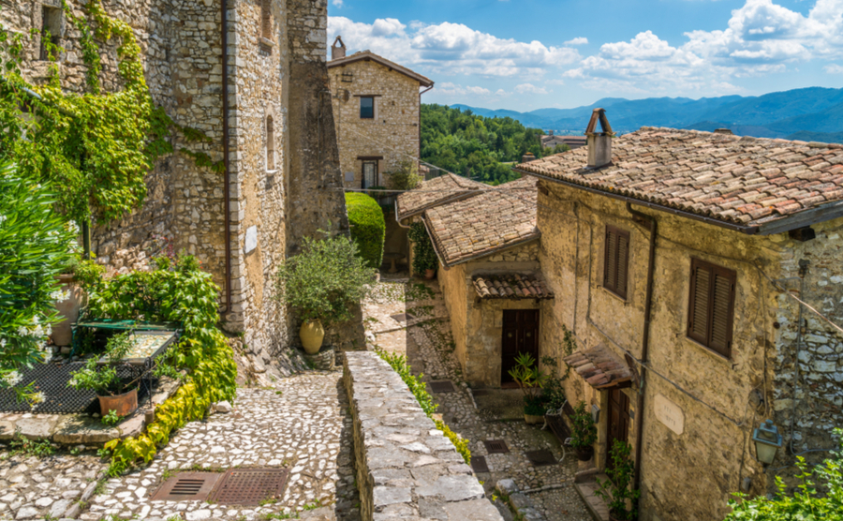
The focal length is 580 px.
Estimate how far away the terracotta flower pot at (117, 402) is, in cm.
548.4
